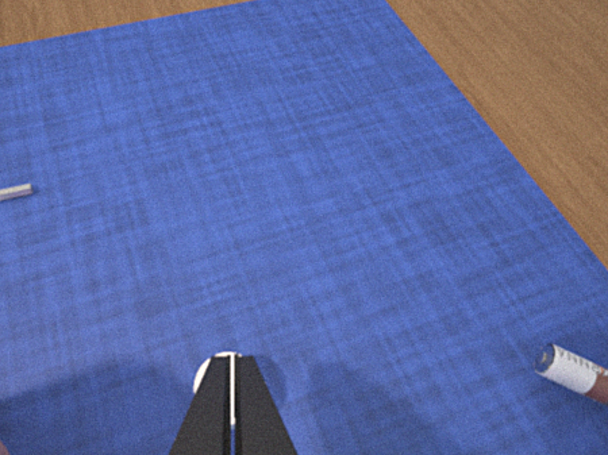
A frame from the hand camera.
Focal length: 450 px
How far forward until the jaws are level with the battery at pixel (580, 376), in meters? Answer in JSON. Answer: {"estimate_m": 0.041}
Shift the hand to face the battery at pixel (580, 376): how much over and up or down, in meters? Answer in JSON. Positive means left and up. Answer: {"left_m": -0.144, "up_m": -0.037}
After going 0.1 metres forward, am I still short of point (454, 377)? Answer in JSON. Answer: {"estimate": false}
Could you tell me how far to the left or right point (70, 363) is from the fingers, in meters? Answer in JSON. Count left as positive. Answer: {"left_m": 0.069}
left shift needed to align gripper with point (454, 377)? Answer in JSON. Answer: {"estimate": false}
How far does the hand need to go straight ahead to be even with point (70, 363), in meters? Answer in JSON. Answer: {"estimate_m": 0.053}
